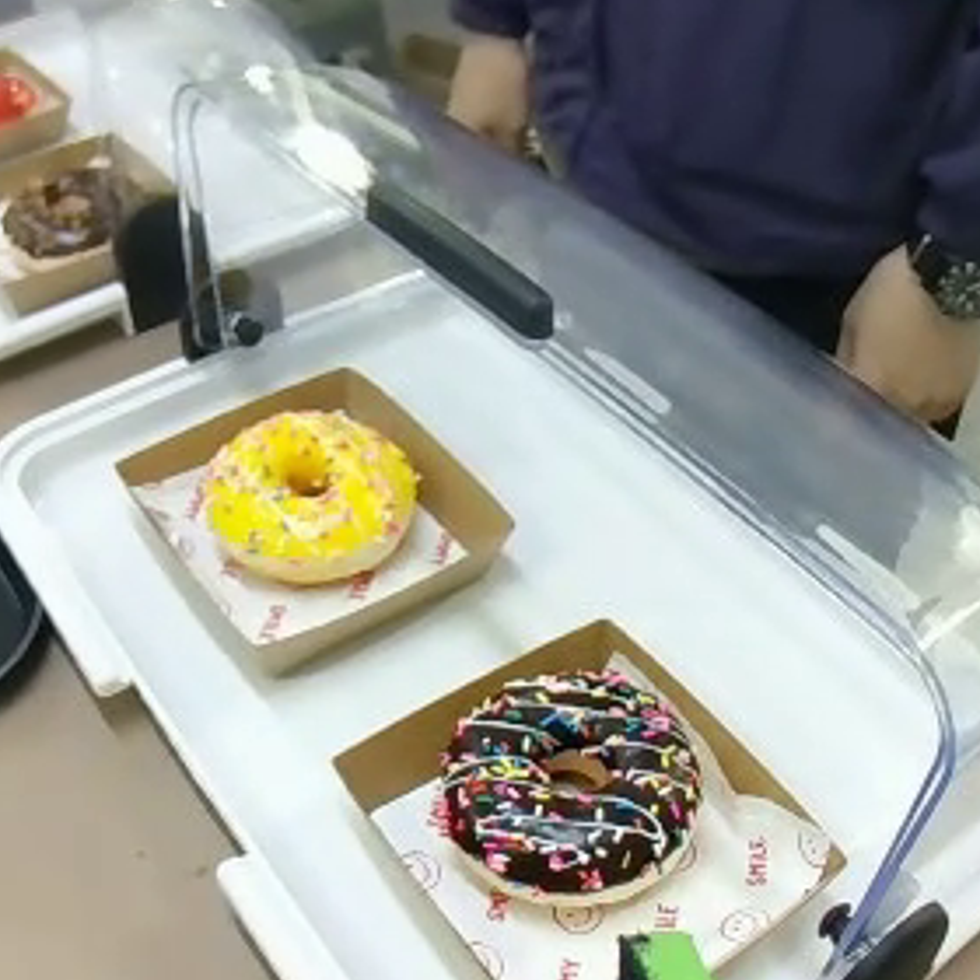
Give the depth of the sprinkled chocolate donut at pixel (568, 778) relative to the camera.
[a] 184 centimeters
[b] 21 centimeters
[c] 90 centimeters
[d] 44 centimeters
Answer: [d] 44 centimeters
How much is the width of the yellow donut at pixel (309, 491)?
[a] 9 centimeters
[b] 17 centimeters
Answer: [a] 9 centimeters
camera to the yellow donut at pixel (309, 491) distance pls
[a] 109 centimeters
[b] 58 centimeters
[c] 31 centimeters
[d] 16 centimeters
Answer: [b] 58 centimeters
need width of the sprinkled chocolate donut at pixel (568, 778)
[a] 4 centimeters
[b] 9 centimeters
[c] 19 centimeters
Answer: [b] 9 centimeters
